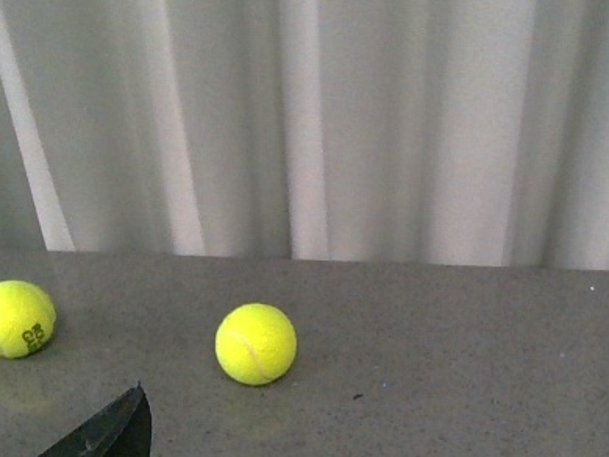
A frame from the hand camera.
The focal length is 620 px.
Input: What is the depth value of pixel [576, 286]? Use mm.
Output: 671mm
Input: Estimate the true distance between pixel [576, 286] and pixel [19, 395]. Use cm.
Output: 56.6cm
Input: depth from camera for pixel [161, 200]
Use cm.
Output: 73.3cm
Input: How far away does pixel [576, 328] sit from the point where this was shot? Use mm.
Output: 595mm
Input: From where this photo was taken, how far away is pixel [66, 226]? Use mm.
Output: 742mm
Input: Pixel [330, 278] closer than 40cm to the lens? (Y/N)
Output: N
